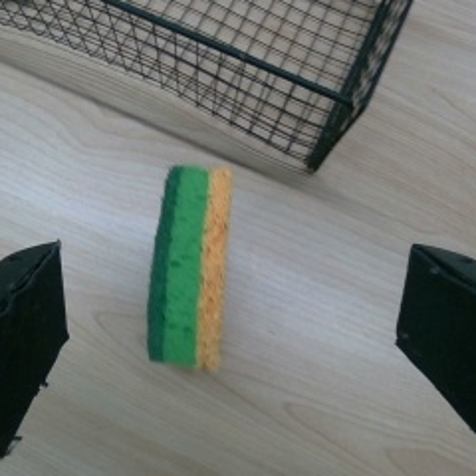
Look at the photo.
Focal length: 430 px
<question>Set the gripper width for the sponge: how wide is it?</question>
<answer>0.026m</answer>
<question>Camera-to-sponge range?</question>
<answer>0.158m</answer>
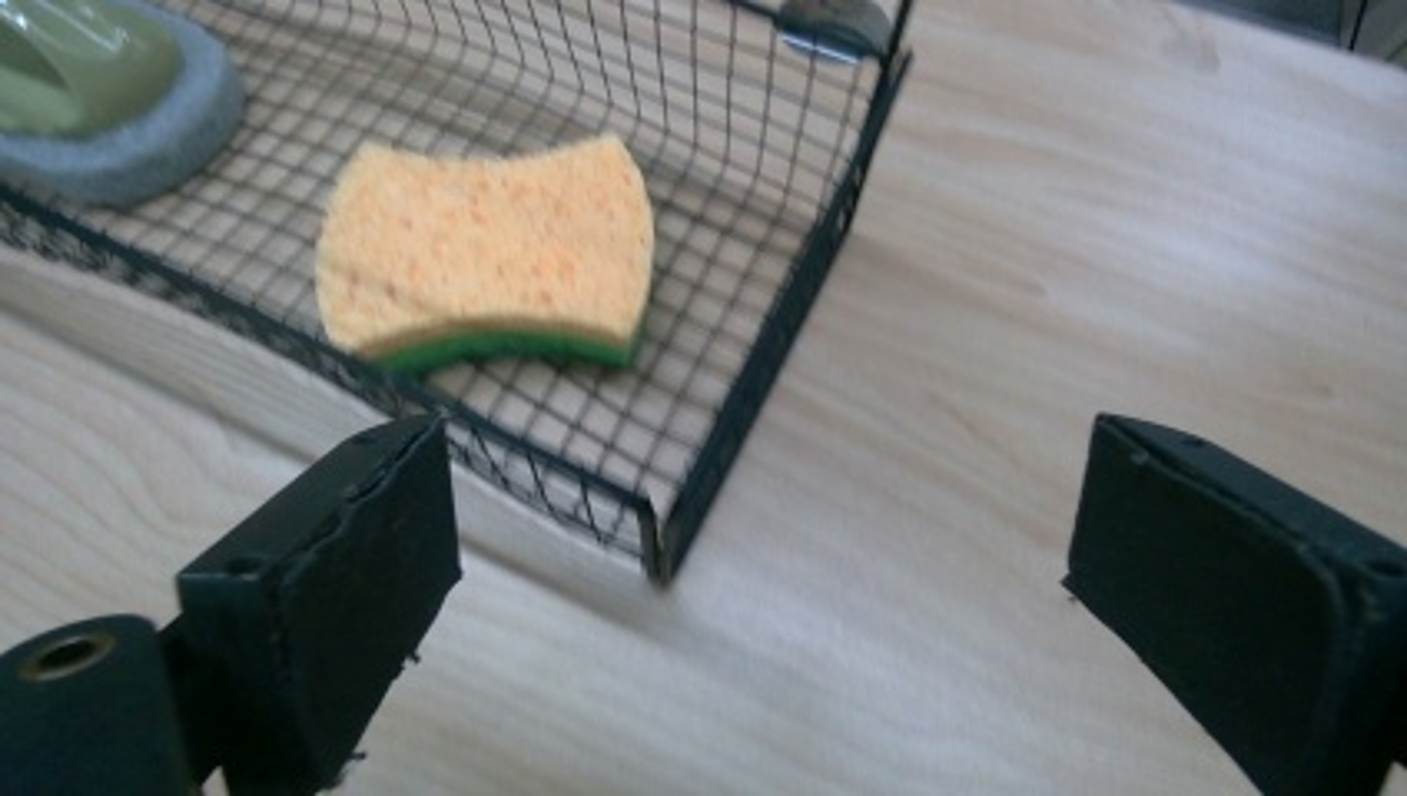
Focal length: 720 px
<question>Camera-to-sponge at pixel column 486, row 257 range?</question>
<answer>0.217m</answer>
